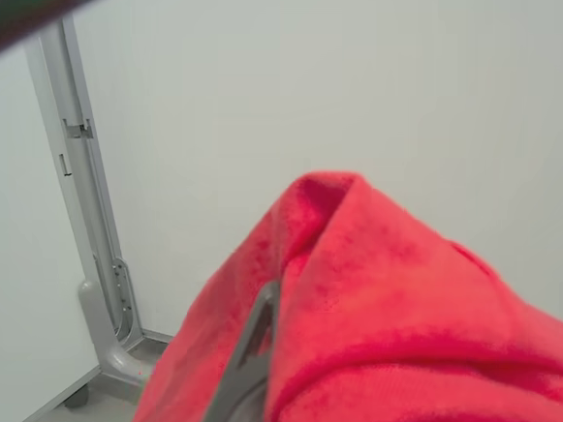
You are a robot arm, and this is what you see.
In this image, pixel <236, 186> is behind pixel <451, 156> by roughly 148 millimeters.
Looking through the camera, pixel <155, 63> is about 729 millimeters away.
The photo places pixel <19, 301> at a depth of 683 millimeters.
The distance from the camera to pixel <61, 196> comes out to 734 millimeters.
The depth of pixel <234, 198> is 741 millimeters.
The estimated depth of pixel <16, 138> from the camera is 664 millimeters.
Taking depth into account, pixel <451, 156> and pixel <236, 186> are 312 millimeters apart.
From pixel <61, 196> to pixel <19, 301> it is 169 millimeters.
